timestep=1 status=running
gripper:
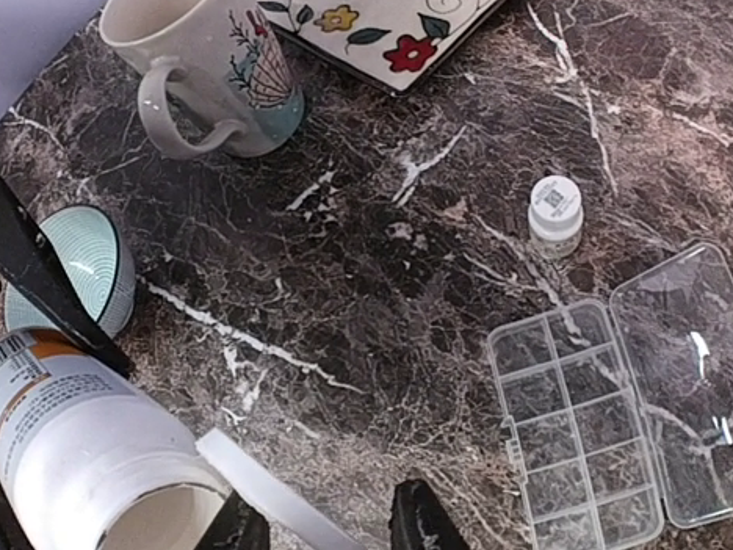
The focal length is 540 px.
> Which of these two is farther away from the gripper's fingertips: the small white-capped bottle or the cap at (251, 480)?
the small white-capped bottle
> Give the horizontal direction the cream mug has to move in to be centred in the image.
right
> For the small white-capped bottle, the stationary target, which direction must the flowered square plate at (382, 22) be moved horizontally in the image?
right
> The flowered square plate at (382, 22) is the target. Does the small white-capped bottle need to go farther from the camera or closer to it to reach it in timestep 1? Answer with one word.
farther
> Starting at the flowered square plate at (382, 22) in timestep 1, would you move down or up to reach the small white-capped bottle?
down
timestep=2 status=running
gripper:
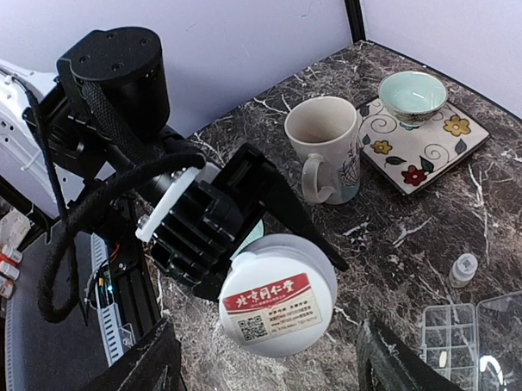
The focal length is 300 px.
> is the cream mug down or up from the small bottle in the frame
up
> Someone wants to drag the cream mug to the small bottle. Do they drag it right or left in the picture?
right
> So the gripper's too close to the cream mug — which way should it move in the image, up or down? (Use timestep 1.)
down
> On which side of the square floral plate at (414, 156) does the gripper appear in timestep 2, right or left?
left
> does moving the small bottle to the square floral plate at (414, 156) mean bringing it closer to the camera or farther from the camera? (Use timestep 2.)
farther
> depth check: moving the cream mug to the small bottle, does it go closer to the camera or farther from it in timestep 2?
closer
